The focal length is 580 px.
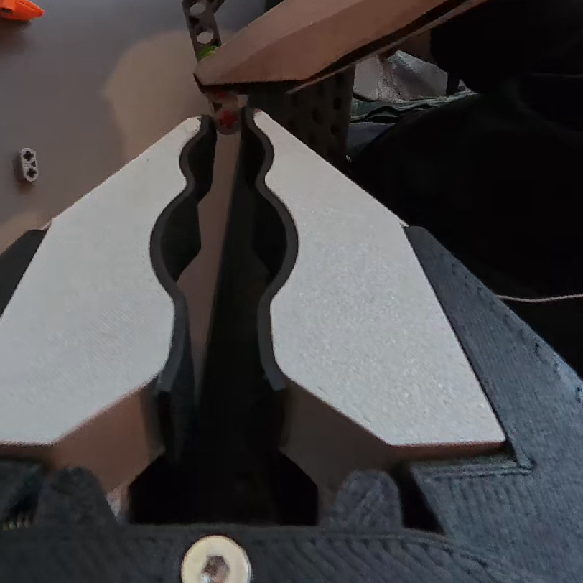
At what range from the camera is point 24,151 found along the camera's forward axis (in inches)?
9.56

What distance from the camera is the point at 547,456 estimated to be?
0.233 feet

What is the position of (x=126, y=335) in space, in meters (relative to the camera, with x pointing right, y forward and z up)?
(-0.022, 0.078, -0.005)

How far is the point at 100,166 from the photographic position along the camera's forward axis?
0.924 feet

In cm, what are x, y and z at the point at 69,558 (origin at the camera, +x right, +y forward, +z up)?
(-2.0, 5.6, -2.3)

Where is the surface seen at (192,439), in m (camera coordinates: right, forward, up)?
(-0.057, 0.337, -0.076)

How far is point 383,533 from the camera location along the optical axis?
60 mm

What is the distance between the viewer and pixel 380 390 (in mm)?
75

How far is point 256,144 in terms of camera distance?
0.385 ft

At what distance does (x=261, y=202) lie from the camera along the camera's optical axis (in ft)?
0.335

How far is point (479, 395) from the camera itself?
0.248 feet

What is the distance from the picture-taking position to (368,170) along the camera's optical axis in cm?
45.9
